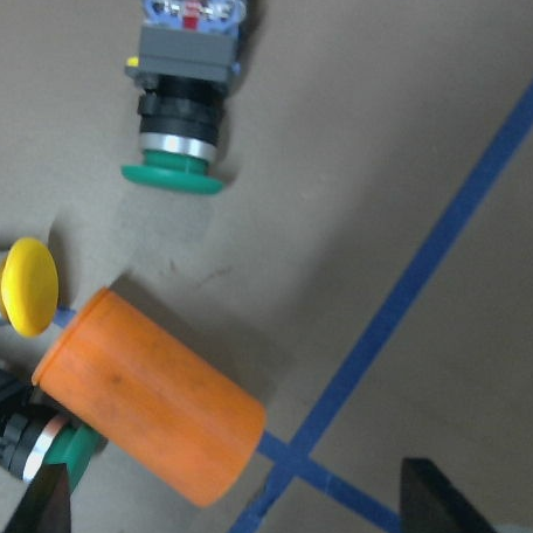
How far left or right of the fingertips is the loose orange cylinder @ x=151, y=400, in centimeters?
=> left by 2.6 centimeters
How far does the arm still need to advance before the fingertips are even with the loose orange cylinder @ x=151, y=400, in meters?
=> approx. 0.033 meters
